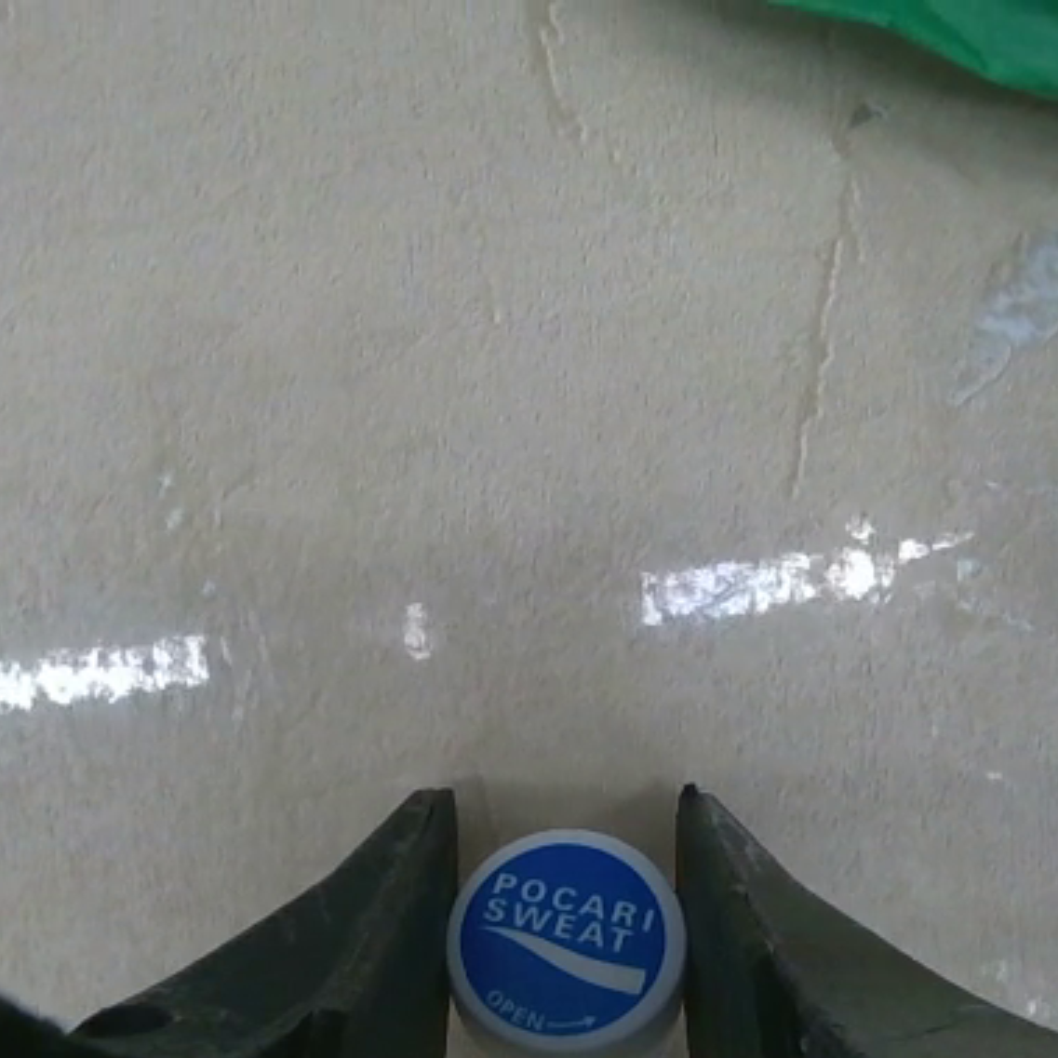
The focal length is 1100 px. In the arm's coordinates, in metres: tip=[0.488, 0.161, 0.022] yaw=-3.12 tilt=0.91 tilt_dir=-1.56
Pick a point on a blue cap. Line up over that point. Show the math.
Blue cap: at (565, 922)
Going straight down, the gripper lands at: (567, 818)
Gap right in the image ≈ 0.000 m
Gap up in the image ≈ -0.010 m
Image right, in the arm's axes = (cos(yaw), sin(yaw)) = (cos(-3.12), sin(-3.12)) = (-1.000, -0.022)
Image up, in the arm's axes = (-sin(yaw), cos(yaw)) = (0.022, -1.000)
Move = gap right × image right + gap up × image up = 0.000 × (-1.000, -0.022) + (-0.010) × (0.022, -1.000) = (0.000, 0.010) m
Goal = tip + move = (0.488, 0.161) + (0.000, 0.010) = (0.488, 0.171) m
Length of the move = √(0.000² + 0.010²) = 0.010 m
Lined up already (within 0.02 m)? 0.010 < 0.02, so yes
